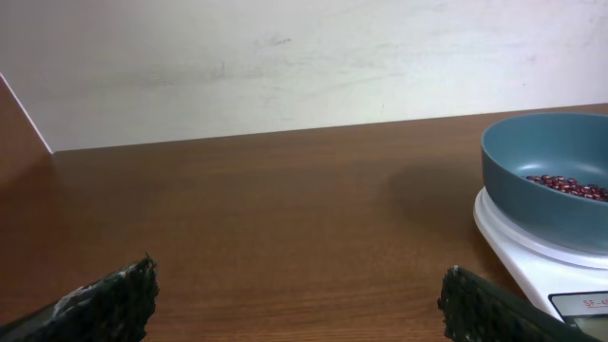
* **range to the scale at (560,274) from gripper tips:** 270 millimetres
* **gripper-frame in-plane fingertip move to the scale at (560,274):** right by 213 millimetres; down by 115 millimetres
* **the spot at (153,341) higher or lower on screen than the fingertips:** lower
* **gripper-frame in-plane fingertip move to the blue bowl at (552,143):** right by 273 millimetres; down by 49 millimetres
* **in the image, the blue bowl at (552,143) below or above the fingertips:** above
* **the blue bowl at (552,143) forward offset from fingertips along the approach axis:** 246 millimetres
